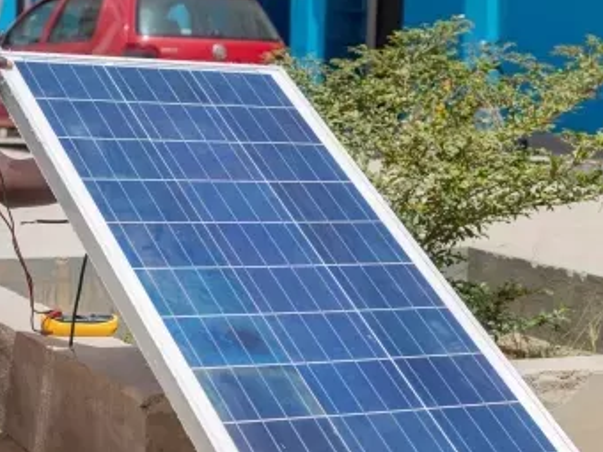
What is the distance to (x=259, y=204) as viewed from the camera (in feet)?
13.4

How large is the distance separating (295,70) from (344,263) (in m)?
2.14

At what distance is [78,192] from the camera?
3.80m

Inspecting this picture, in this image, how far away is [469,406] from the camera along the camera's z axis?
3.67 m

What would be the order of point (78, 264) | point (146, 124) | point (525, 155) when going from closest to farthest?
point (146, 124) < point (525, 155) < point (78, 264)

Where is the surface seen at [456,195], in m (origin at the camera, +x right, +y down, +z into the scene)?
(0.48, -0.09, 5.16)

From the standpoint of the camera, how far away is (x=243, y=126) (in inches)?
172

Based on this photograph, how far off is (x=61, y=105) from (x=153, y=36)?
10.5 meters

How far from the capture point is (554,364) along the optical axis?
14.9 ft

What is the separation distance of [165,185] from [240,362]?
2.11 feet

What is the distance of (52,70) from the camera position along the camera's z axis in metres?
4.25

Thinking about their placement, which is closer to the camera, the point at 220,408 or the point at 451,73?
the point at 220,408

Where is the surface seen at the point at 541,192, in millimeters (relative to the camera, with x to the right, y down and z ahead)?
(740, -103, 5184)

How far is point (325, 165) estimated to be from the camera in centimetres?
436

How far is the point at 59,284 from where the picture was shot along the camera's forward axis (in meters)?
6.66

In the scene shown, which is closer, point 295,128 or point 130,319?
point 130,319

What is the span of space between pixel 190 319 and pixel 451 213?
1.84 metres

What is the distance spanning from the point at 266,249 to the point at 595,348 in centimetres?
240

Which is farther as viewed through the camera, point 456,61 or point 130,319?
point 456,61

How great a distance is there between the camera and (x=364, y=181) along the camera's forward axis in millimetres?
4360

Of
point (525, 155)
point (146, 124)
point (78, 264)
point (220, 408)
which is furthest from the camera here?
point (78, 264)

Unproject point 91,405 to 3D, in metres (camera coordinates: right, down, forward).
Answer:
(-0.55, 0.47, 4.36)

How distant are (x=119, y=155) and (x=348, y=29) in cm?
1875
